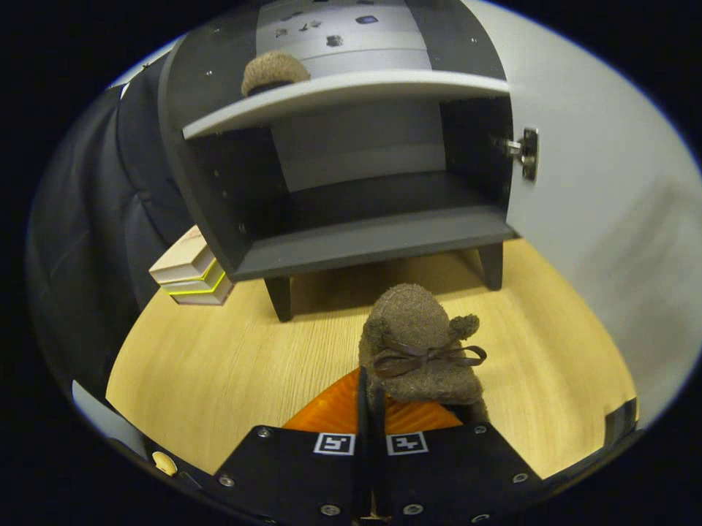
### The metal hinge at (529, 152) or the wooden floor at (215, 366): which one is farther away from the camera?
Comparing the metal hinge at (529, 152) with the wooden floor at (215, 366), the object at greater depth is the wooden floor.

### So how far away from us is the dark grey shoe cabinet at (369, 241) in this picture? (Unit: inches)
The dark grey shoe cabinet at (369, 241) sits 9.9 in from the camera.

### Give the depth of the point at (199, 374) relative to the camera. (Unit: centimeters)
The point at (199, 374) has a depth from the camera of 27.2 cm.

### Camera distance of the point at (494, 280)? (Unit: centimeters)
From the viewpoint of this photo, the point at (494, 280) is 28.4 cm away.

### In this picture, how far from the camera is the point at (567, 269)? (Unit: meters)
The camera sees the point at (567, 269) at a depth of 0.141 m.

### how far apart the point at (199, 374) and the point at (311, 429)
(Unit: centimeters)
The distance of the point at (199, 374) from the point at (311, 429) is about 31.6 cm.

